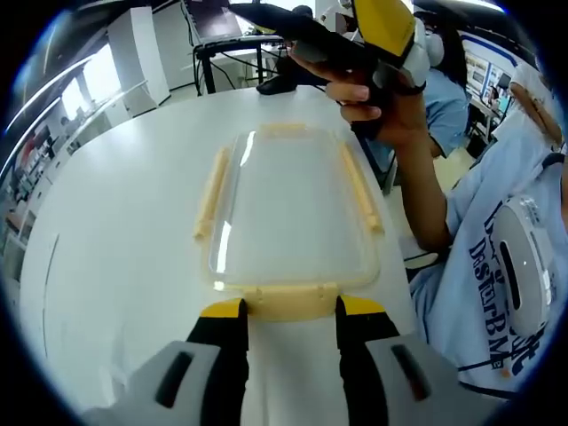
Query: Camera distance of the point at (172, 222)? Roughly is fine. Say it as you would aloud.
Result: Seventeen centimetres.
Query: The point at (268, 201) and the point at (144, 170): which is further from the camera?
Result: The point at (144, 170).
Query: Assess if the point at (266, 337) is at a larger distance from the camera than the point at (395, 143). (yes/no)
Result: No.
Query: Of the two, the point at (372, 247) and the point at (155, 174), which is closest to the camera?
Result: The point at (372, 247).
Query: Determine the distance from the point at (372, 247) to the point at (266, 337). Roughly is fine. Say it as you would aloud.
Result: Eleven centimetres.
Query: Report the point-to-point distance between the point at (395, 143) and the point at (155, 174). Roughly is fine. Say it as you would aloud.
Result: Thirty-two centimetres.
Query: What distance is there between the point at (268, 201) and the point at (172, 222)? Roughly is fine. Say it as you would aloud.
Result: Ten centimetres.
